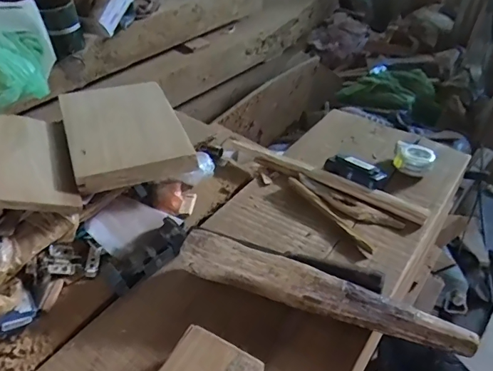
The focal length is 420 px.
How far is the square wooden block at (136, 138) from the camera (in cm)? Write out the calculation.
Endpoints: (69, 153), (186, 131)
Real span ≈ 20.8 cm
Apparent span = √((186 − 69)² + (153 − 131)²) = 119 px
Distance = focal length × real span ÷ apparent span = 420 × 20.8 ÷ 119 = 73.4 cm
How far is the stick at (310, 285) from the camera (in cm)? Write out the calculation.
Endpoints: (182, 247), (478, 346)
Real span ≈ 40.2 cm
Apparent span = √((478 − 182)² + (346 − 247)²) = 312 px
Distance = focal length × real span ÷ apparent span = 420 × 40.2 ÷ 312 = 54.1 cm
